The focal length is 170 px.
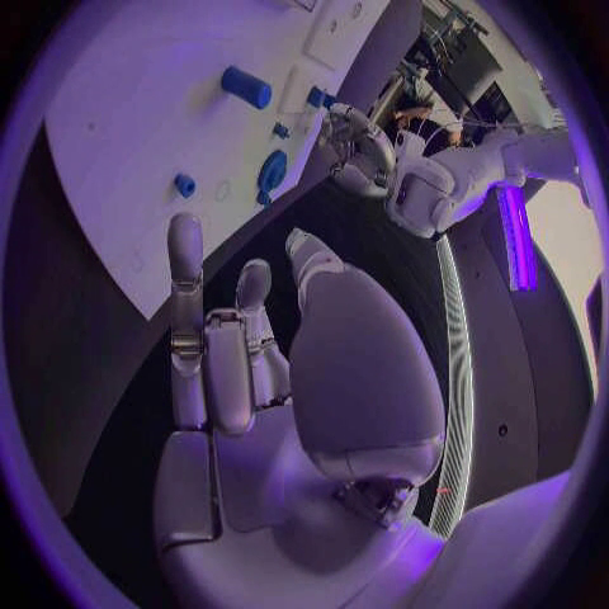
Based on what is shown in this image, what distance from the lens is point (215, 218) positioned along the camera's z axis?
0.198 metres

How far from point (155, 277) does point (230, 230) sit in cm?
13.9

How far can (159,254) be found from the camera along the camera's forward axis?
13.6 cm

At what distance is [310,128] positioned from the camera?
0.249m

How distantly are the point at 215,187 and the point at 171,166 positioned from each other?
0.070 meters

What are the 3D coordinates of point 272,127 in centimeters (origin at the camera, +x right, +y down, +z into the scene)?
(-3.6, -17.7, 17.0)

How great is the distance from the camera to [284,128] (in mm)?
177

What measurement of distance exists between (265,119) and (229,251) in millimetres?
222

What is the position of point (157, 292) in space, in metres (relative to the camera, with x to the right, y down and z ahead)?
(-0.175, -0.011, 0.167)

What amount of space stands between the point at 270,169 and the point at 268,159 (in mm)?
14

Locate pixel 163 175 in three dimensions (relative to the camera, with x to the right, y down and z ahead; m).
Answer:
(-0.103, -0.076, 0.089)

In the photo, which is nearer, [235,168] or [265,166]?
[235,168]

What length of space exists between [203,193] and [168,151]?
67 mm

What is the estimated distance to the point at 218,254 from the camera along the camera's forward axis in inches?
11.49

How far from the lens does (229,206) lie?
210mm

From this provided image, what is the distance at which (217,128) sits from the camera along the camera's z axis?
0.350ft

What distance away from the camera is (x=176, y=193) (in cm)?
11.3

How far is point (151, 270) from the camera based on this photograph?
5.41 inches

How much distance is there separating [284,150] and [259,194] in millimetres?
74
